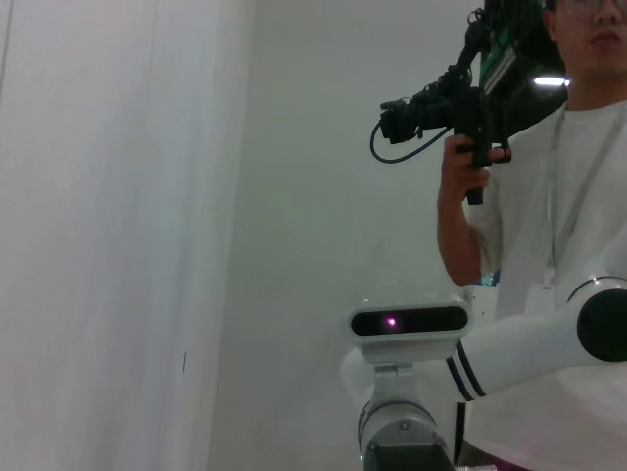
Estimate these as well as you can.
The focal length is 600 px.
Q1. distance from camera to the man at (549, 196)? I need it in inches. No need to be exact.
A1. 36

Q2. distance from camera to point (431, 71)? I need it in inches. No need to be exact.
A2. 66

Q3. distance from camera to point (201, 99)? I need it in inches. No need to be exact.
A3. 48

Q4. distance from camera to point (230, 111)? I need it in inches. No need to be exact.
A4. 58

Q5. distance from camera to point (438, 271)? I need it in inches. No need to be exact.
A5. 65

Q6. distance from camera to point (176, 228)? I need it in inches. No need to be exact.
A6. 45

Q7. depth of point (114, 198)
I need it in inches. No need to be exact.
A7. 33

